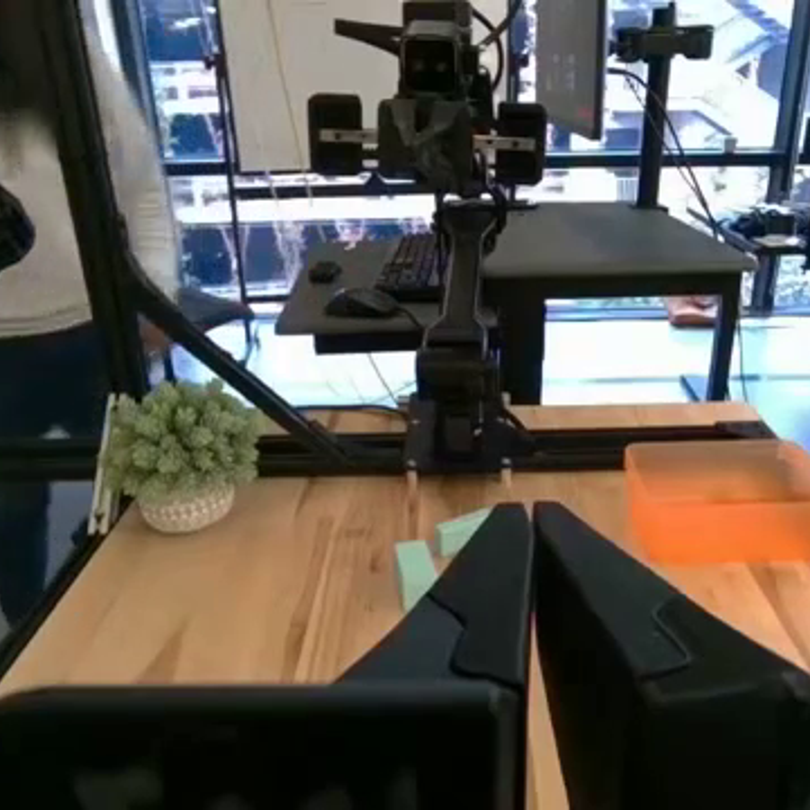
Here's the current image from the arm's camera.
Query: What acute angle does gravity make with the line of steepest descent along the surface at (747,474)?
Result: 6°
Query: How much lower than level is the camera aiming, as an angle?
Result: 26°
